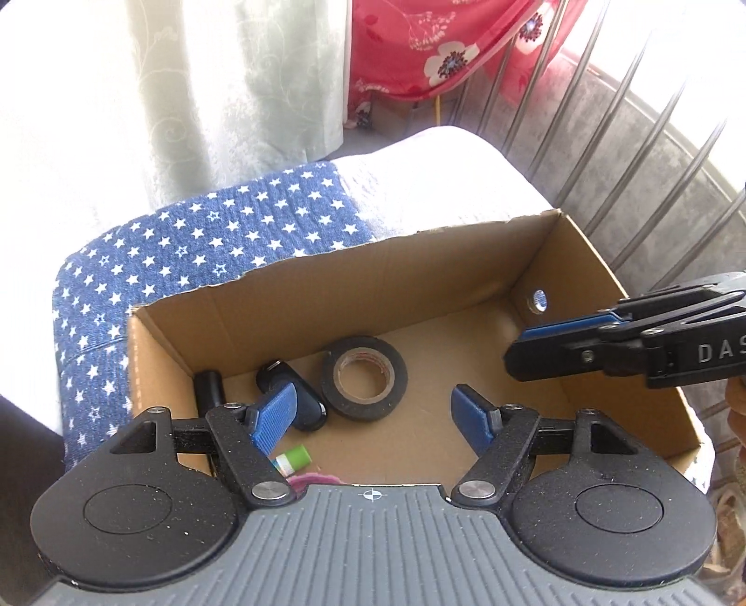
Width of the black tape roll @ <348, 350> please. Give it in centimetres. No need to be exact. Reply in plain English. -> About 7 centimetres, judging by the image.
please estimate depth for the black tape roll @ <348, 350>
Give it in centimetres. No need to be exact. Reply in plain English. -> I'd say 27 centimetres.
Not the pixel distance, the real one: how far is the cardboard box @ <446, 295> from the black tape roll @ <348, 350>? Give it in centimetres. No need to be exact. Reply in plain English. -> I get 9 centimetres.
